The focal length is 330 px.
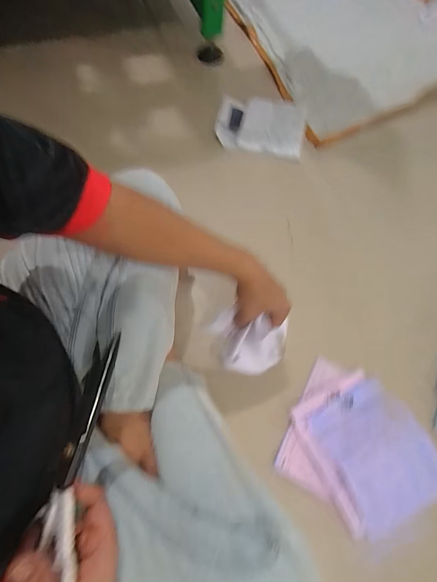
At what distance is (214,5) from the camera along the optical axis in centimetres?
82.1

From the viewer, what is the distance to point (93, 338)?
0.48 m

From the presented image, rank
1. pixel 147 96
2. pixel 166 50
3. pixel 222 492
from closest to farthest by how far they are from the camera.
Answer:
pixel 222 492 < pixel 147 96 < pixel 166 50

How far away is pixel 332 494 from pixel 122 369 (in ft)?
1.18

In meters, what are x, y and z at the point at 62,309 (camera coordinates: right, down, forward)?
(-0.210, 0.025, 0.438)

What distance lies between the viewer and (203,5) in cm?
83.9

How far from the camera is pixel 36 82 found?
87.1 centimetres

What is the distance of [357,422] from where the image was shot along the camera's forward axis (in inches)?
21.45

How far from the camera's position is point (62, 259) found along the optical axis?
0.43 m

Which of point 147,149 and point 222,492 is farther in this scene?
point 147,149

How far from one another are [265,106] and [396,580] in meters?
1.04

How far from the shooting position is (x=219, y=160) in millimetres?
871

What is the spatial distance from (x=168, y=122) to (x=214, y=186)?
0.22 meters

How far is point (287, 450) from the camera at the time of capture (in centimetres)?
52.2

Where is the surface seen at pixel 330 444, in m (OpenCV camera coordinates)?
(0.177, 0.242, 0.523)

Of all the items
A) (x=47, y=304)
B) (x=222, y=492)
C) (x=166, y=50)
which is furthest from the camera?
(x=166, y=50)

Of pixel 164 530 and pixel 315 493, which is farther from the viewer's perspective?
pixel 315 493

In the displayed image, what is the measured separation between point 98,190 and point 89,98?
0.72 meters

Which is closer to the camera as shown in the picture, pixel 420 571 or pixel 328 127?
pixel 420 571

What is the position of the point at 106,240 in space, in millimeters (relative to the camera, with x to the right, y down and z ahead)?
(-118, -53, 343)

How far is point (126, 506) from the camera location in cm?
35.3

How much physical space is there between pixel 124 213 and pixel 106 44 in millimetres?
979

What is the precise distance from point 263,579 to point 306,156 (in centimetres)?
82.1
